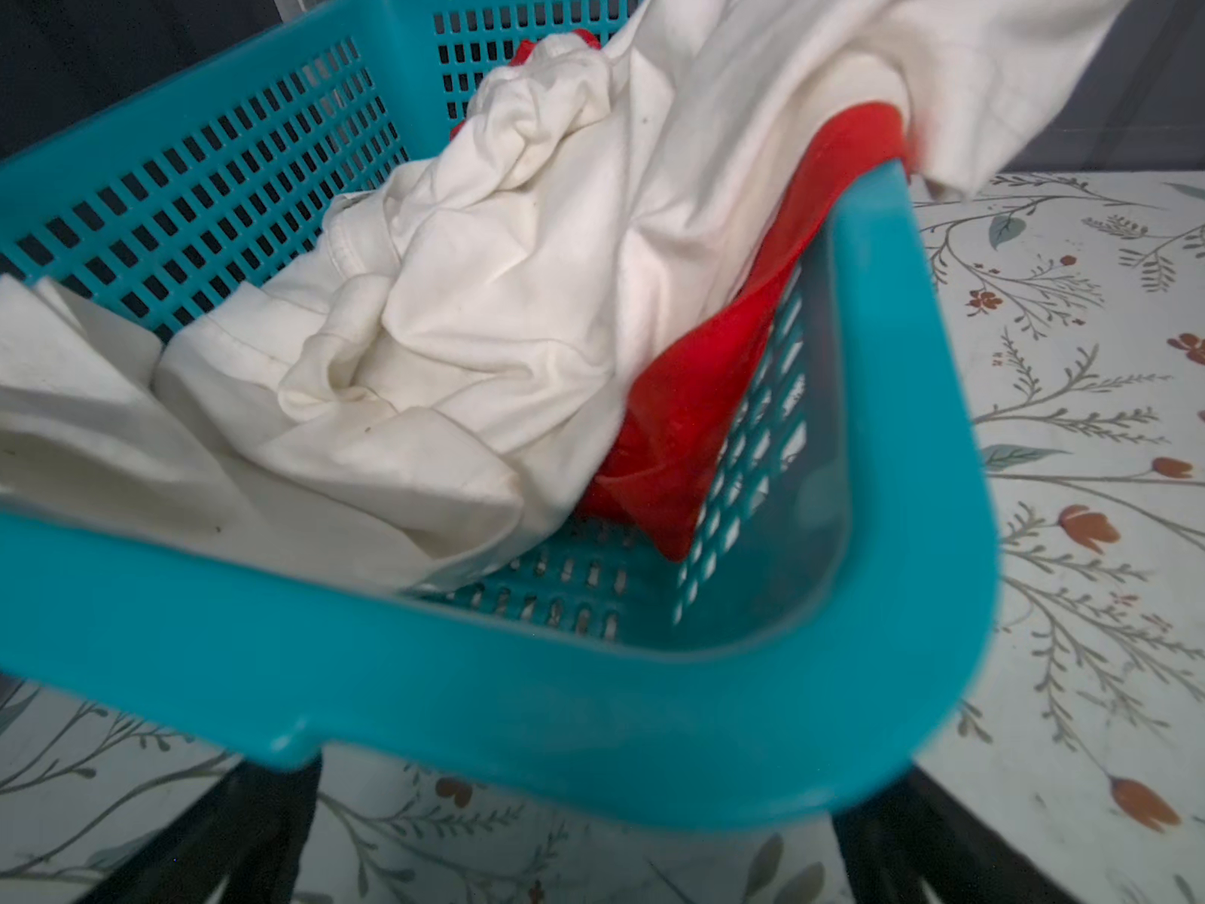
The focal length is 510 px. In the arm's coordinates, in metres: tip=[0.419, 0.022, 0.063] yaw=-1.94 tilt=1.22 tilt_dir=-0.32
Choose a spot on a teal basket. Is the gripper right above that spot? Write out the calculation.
Teal basket: pixel (395, 688)
Spot straight below the gripper: (566, 745)
Error right in the image ≈ -0.010 m
Error up in the image ≈ -0.009 m (as if seen from straight overhead; perspective puts the point's pixel above the landing spot)
Image right, in the arm's axes = (cos(yaw), sin(yaw)) = (cos(-1.94), sin(-1.94)) = (-0.361, -0.933)
Image up, in the arm's axes = (-sin(yaw), cos(yaw)) = (0.933, -0.361)
Move = error right · image right + error up · image up = -0.010 · (-0.361, -0.933) + (-0.009) · (0.933, -0.361) = (-0.005, 0.013) m
New position = tip + move = (0.419, 0.022) + (-0.005, 0.013) = (0.414, 0.035) m
Distance to move = √((-0.005)² + 0.013²) = 0.014 m
Lined up (within 0.02 m)? 0.014 < 0.02, so yes
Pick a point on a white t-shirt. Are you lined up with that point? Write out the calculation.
White t-shirt: pixel (472, 313)
Spot straight below the gripper: (566, 745)
Error right in the image ≈ -0.031 m
Error up in the image ≈ 0.124 m
Image right, in the arm's axes = (cos(yaw), sin(yaw)) = (cos(-1.94), sin(-1.94)) = (-0.361, -0.933)
Image up, in the arm's axes = (-sin(yaw), cos(yaw)) = (0.933, -0.361)
Move = error right · image right + error up · image up = -0.031 · (-0.361, -0.933) + 0.124 · (0.933, -0.361) = (0.127, -0.016) m
New position = tip + move = (0.419, 0.022) + (0.127, -0.016) = (0.546, 0.006) m
Distance to move = √(0.127² + (-0.016)²) = 0.128 m
Lined up (within 0.02 m)? 0.128 ≥ 0.02, so no
